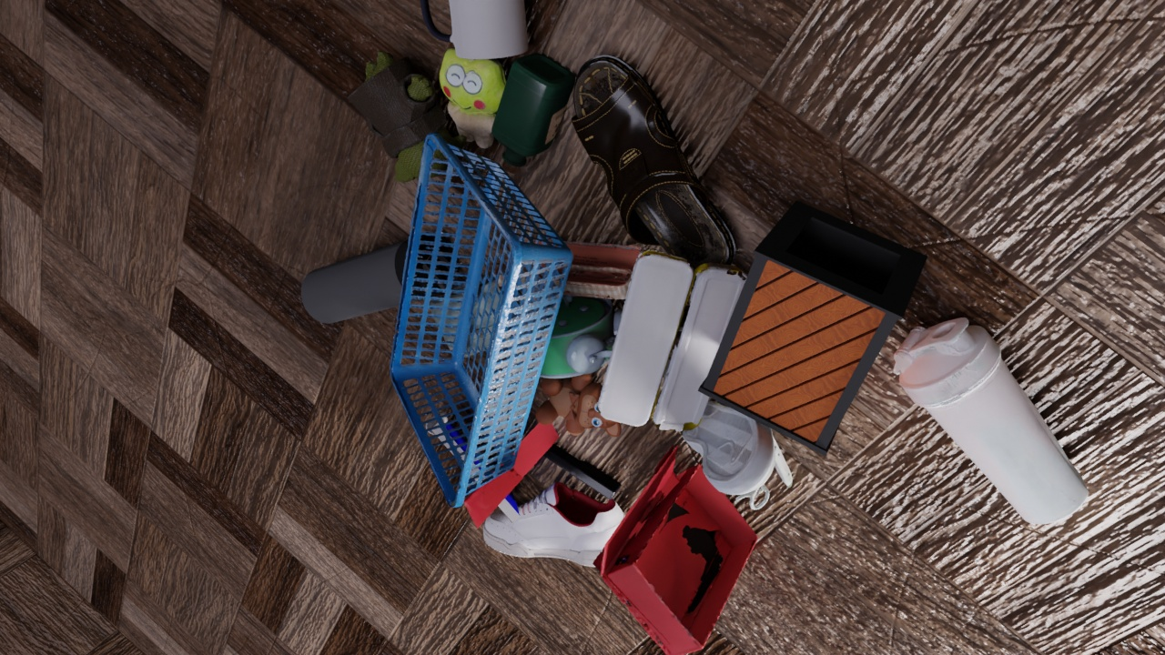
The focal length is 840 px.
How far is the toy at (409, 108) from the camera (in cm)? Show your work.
Edges: (379, 51), (409, 181)
True span parallel to the image plane: about 15.9 cm
Span in pixels = sqrt((409 - 379)^2 + (181 - 51)^2) = 133 px
Distance from the camera = focal length * true span / span in pixels = 840 * 15.9 / 133 = 100.4 cm
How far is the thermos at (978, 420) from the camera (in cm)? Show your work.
Edges: (914, 328), (1080, 506)
True span parallel to the image plane: about 24.0 cm
Span in pixels = sqrt((1080 - 914)^2 + (506 - 328)^2) = 243 px
Distance from the camera = focal length * true span / span in pixels = 840 * 24.0 / 243 = 83.0 cm
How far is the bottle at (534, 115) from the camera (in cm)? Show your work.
Edges: (548, 56), (515, 166)
True span parallel to the image plane: about 12.8 cm
Span in pixels = sqrt((548 - 515)^2 + (166 - 56)^2) = 115 px
Distance from the camera = focal length * true span / span in pixels = 840 * 12.8 / 115 = 93.5 cm
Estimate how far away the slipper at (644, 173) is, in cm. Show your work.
Edges: (587, 61), (701, 265)
True span parallel to the image plane: about 24.8 cm
Span in pixels = sqrt((701 - 587)^2 + (265 - 61)^2) = 234 px
Distance from the camera = focal length * true span / span in pixels = 840 * 24.8 / 234 = 89.0 cm
